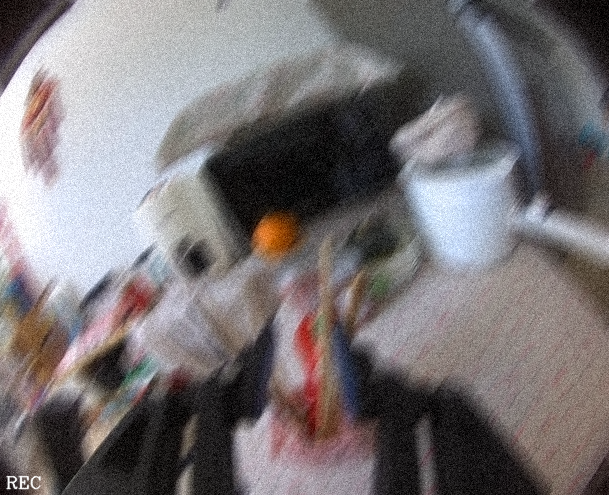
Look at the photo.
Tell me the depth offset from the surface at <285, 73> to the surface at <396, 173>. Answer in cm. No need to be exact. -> The distance from the camera to the surface at <396, 173> exceeds that to the surface at <285, 73> by 16 cm.
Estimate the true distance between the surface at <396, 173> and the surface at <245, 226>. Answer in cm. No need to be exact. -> distance from the surface at <396, 173> to the surface at <245, 226> is roughly 40 cm
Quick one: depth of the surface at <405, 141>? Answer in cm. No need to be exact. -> The estimated depth of the surface at <405, 141> from the camera is 33 cm.
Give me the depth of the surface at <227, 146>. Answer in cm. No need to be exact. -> The surface at <227, 146> appears at a camera distance of 44 cm.
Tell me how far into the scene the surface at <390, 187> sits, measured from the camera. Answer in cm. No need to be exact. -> The surface at <390, 187> has a depth from the camera of 62 cm.
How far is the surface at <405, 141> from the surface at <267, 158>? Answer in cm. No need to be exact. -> The straight-line distance between the surface at <405, 141> and the surface at <267, 158> is 29 cm.
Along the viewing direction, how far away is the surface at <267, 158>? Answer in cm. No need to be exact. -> The camera is separated from the surface at <267, 158> by 47 cm.
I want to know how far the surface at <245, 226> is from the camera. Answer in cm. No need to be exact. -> Seen from the camera, the surface at <245, 226> lies at a depth of 52 cm.
